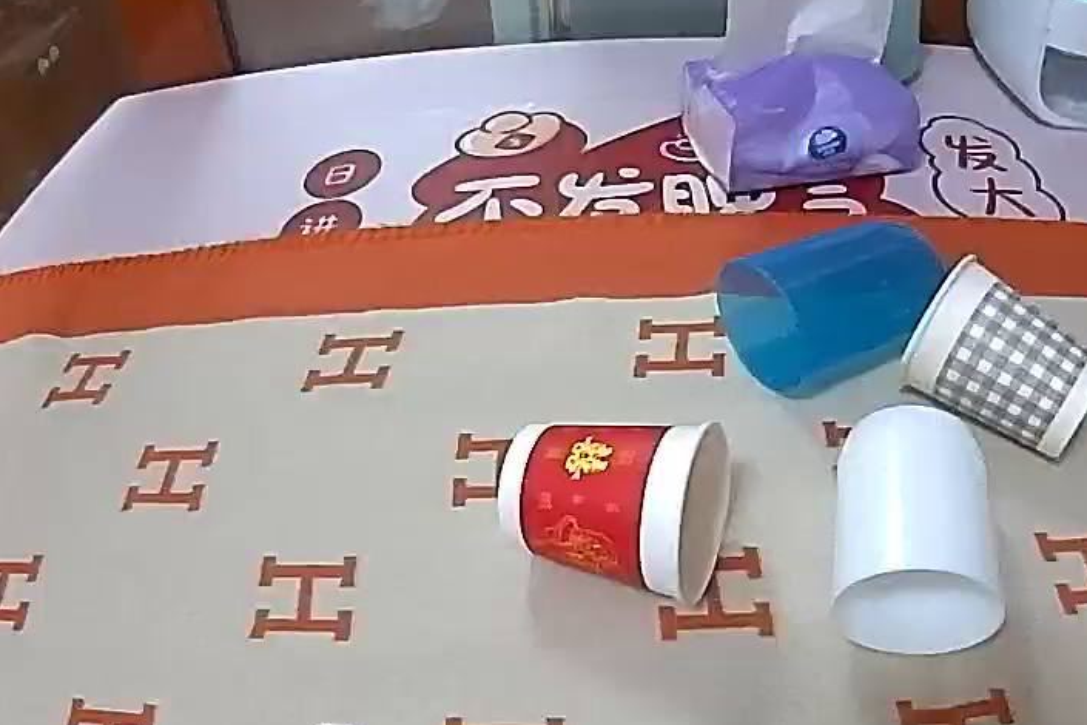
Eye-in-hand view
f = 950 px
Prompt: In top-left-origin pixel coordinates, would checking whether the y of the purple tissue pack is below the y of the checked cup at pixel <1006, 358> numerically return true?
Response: yes

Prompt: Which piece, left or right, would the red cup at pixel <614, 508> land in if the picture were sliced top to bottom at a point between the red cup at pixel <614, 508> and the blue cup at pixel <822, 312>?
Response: left

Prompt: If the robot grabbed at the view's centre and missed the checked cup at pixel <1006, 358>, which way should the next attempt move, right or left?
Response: right

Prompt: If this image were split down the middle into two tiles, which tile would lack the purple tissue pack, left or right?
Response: left

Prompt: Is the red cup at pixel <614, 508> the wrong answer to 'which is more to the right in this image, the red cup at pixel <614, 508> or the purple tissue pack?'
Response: yes

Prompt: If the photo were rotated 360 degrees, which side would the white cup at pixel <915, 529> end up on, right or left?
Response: right

